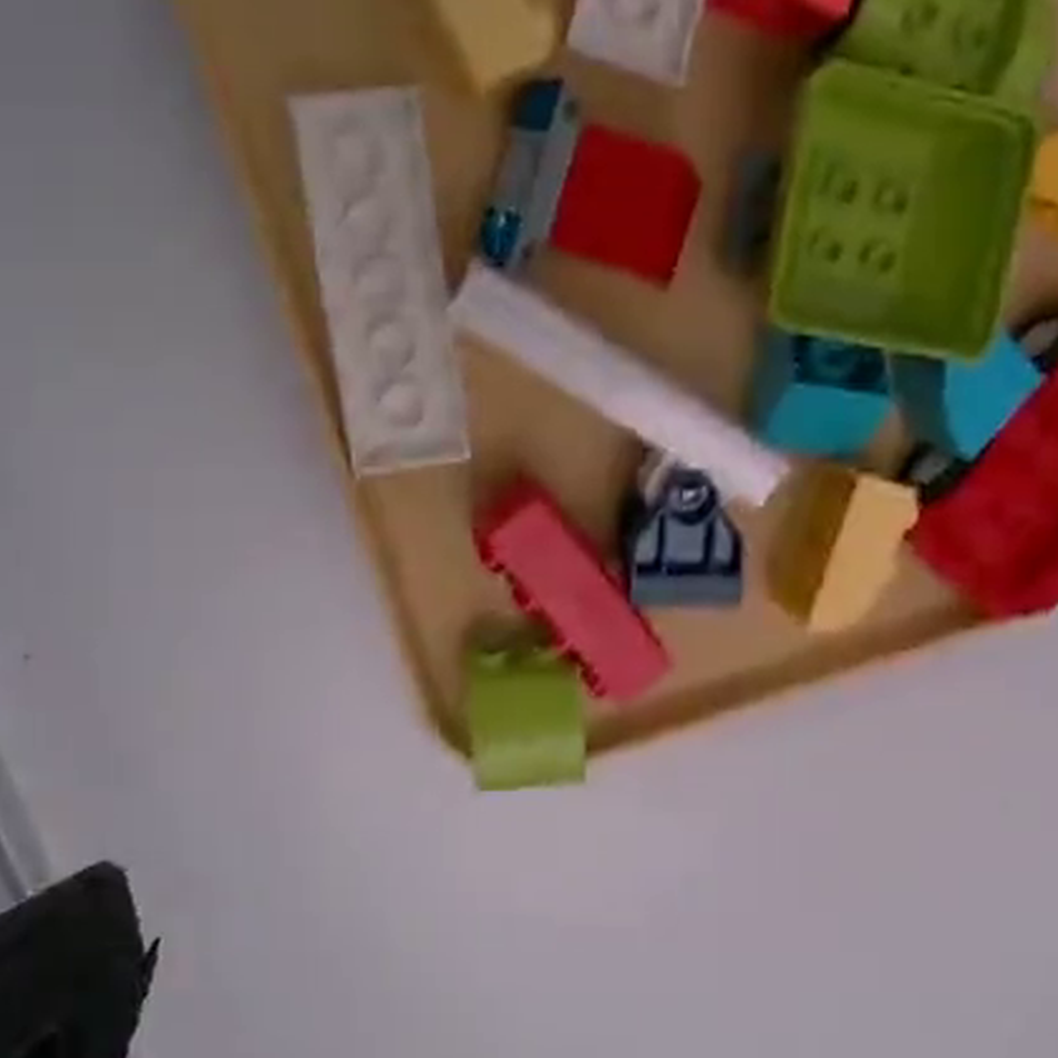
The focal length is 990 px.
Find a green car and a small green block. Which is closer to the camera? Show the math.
Green car: pixel (955, 6), depth: about 25.4 cm
Small green block: pixel (525, 719), depth: about 28.0 cm
Depths: 25.4 < 28.0
Closer to the camera: green car
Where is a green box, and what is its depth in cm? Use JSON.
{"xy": [898, 258], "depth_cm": 26.1}
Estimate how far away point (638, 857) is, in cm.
33.4
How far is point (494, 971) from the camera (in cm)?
33.3
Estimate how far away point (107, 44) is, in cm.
24.5
